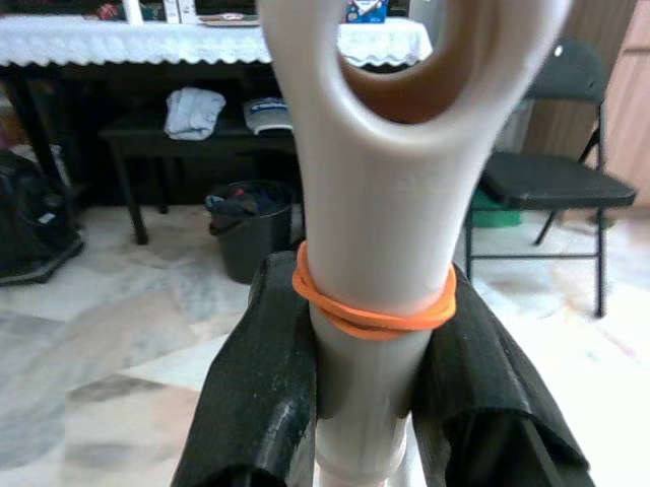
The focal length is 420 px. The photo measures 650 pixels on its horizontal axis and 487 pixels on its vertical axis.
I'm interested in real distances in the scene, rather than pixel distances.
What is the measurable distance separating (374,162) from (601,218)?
142.0cm

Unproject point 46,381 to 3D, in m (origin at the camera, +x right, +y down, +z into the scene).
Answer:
(-0.715, 0.358, 1.044)

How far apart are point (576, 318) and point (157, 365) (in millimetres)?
1220

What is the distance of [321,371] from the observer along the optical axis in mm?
71

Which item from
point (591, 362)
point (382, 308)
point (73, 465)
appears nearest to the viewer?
point (382, 308)

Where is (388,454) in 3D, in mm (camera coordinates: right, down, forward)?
(13, 45, 86)

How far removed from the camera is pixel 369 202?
0.065m

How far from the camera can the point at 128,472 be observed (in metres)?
0.867

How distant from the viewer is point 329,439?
0.279 ft

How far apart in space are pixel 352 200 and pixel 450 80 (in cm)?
2.7

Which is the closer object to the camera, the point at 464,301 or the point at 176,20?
the point at 464,301

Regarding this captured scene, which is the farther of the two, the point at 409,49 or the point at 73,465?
the point at 409,49

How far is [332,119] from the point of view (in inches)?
2.42

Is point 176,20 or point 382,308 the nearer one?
point 382,308

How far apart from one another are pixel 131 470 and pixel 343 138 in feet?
3.409

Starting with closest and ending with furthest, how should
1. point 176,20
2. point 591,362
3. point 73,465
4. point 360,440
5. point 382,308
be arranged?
point 382,308 → point 360,440 → point 73,465 → point 591,362 → point 176,20

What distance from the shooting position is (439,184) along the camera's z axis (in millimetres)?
65

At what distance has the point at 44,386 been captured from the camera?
3.398ft

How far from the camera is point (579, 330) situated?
120.6cm

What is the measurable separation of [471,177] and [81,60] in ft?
5.163

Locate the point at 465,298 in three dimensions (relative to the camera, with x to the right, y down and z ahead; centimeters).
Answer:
(2.6, 1.1, 7.7)

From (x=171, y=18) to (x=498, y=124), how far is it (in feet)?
5.080

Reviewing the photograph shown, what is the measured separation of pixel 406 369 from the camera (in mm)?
67
